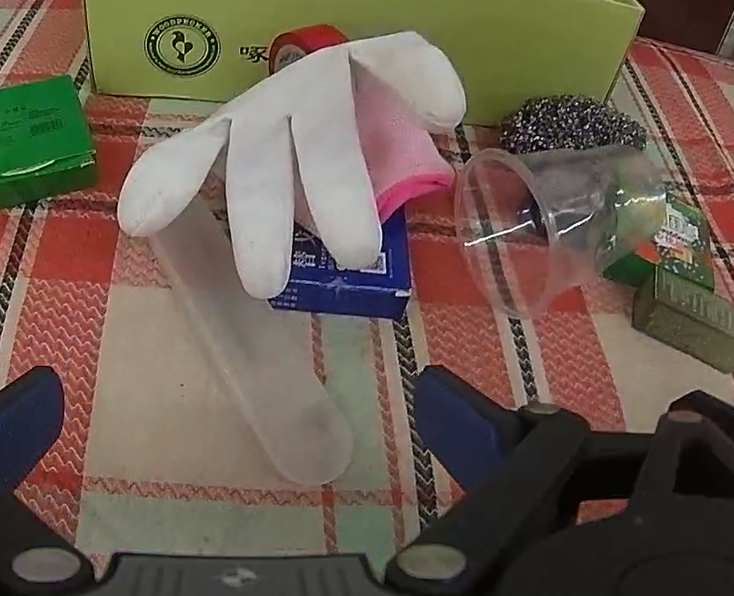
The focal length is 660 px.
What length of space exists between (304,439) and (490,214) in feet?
0.48

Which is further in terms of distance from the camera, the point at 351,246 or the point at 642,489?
the point at 351,246

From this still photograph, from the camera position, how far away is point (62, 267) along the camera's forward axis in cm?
23.8

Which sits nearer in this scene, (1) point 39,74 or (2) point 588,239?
(2) point 588,239

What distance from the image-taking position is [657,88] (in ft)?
1.38

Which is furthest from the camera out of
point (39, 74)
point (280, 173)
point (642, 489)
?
point (39, 74)

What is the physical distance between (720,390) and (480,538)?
0.26 meters

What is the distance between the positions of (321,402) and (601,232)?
126mm

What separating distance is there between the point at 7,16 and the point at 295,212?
0.25 m

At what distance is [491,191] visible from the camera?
1.039 ft

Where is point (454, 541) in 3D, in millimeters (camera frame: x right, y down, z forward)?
(11, 28, 71)

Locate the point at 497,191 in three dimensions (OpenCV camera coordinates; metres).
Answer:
(0.066, -0.051, 0.318)

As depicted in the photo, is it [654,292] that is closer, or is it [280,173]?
[280,173]

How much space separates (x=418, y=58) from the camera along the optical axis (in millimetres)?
223

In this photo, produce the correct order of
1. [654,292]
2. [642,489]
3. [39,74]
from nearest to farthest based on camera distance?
[642,489]
[654,292]
[39,74]

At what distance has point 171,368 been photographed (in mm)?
224

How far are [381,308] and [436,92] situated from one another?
84 millimetres

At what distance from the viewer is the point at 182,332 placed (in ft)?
0.77

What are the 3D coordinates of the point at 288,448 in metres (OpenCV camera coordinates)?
(-0.025, 0.051, 0.216)

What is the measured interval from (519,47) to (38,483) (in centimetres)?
28.4

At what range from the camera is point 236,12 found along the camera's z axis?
271 mm

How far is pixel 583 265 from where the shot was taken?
248mm

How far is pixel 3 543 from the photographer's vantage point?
61 millimetres
